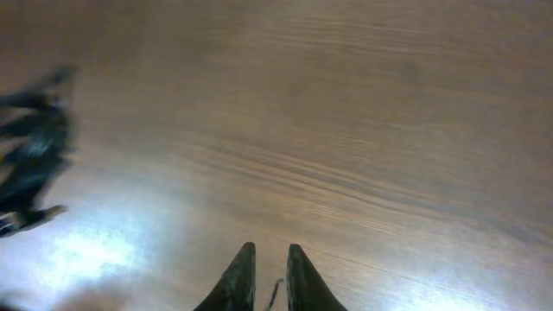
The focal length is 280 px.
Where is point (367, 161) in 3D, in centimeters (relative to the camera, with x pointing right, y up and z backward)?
(10.9, -0.7, -32.6)

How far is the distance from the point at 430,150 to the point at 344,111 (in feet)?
0.344

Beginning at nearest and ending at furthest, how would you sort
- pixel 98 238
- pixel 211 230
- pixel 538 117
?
pixel 538 117, pixel 211 230, pixel 98 238

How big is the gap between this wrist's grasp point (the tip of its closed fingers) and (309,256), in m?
0.266

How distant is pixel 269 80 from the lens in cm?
35.8

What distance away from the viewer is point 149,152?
15.83 inches

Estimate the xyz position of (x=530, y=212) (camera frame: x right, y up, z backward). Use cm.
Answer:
(26.3, -6.0, -28.5)

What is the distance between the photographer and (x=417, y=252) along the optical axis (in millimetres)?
310

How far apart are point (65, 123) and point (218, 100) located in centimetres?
26.9

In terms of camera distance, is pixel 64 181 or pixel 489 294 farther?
pixel 64 181

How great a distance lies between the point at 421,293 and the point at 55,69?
0.611 metres

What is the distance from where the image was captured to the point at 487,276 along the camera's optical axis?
0.293m

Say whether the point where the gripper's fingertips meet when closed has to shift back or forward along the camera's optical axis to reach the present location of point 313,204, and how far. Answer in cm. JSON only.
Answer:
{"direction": "forward", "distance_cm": 24.6}

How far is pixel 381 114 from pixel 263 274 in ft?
0.801

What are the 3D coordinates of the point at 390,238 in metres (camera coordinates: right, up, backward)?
(0.132, -0.096, -0.318)

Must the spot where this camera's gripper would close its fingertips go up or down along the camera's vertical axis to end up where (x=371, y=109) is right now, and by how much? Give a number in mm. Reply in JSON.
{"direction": "up", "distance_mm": 88}

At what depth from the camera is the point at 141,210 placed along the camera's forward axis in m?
0.404

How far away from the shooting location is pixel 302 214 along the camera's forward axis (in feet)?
1.129

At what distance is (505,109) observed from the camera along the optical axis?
0.958 ft

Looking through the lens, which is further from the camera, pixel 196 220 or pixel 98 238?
pixel 98 238

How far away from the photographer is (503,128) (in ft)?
0.959

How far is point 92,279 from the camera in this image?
0.425 m

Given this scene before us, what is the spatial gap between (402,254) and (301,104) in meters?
0.209

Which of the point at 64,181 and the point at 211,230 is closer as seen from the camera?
the point at 211,230

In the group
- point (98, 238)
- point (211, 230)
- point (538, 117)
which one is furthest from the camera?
point (98, 238)

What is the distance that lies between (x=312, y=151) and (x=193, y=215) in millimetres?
183

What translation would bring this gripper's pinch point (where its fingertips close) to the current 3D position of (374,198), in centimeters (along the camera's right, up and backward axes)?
(11.6, -1.5, -22.8)
